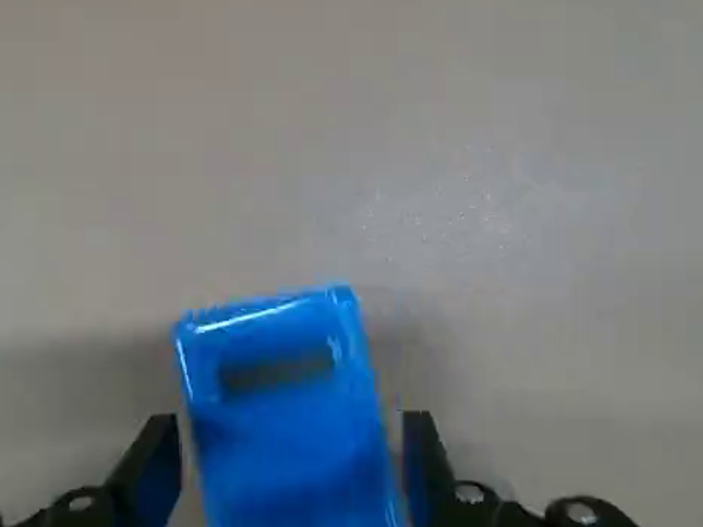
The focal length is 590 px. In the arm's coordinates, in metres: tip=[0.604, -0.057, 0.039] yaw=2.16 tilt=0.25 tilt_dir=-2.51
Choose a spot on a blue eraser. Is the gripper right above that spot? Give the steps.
Blue eraser: pixel (286, 422)
Spot straight below the gripper: (295, 431)
Offset right in the picture: about -0.001 m
Offset up in the picture: about 0.003 m
Picture right, in the arm's axes = (cos(yaw), sin(yaw)) = (cos(2.16), sin(2.16)) = (-0.556, 0.831)
Picture up, in the arm's axes = (-sin(yaw), cos(yaw)) = (-0.831, -0.556)
Move = offset right * picture right + offset up * picture up = -0.001 * (-0.556, 0.831) + 0.003 * (-0.831, -0.556) = (-0.002, -0.002) m
New position = tip + move = (0.604, -0.057) + (-0.002, -0.002) = (0.602, -0.059) m
Distance to move = sqrt((-0.002)^2 + (-0.002)^2) = 0.003 m
Lined up (within 0.02 m)? 0.003 < 0.02, so yes
